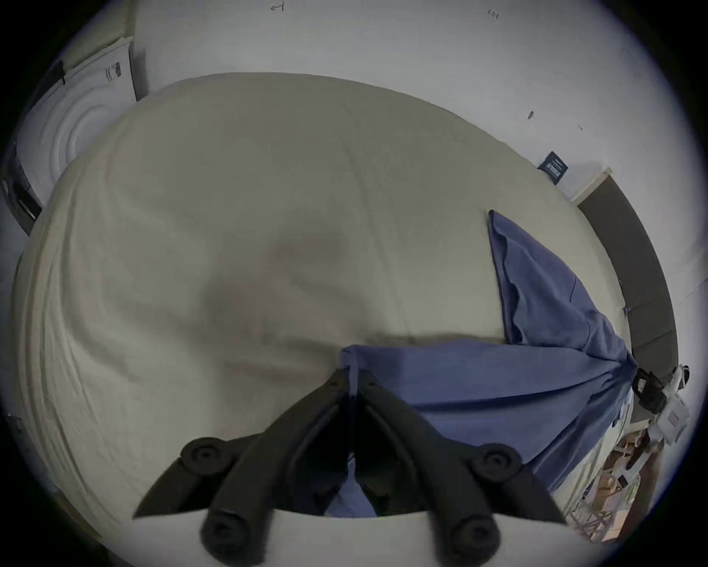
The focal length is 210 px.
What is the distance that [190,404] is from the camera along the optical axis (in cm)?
8.8

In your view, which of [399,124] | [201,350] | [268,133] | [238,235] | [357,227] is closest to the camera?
[201,350]

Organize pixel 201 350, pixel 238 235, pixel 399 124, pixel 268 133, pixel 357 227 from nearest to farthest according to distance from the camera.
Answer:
pixel 201 350 → pixel 238 235 → pixel 357 227 → pixel 268 133 → pixel 399 124

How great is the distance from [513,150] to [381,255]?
2.838ft

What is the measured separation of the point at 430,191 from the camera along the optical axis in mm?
221

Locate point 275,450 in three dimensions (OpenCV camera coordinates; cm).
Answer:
(-2.3, 4.9, 4.6)

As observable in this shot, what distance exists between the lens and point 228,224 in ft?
0.468

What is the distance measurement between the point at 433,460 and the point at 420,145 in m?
0.372

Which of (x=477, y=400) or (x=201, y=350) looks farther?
(x=477, y=400)

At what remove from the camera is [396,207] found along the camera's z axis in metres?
0.192

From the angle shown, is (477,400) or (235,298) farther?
(477,400)

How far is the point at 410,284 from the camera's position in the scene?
158 millimetres

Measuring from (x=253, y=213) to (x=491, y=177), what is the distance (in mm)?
398

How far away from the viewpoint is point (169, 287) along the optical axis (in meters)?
0.112

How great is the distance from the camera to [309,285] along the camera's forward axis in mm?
139

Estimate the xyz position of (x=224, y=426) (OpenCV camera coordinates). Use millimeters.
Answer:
(-77, 84, 89)

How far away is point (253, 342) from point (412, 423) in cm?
9.9

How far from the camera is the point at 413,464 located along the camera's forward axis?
44 millimetres

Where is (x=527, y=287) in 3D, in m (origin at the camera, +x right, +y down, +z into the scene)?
(0.217, 0.003, 0.205)

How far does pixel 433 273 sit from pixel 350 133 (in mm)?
226

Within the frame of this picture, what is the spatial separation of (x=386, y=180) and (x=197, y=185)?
197 millimetres

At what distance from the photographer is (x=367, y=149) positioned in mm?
231
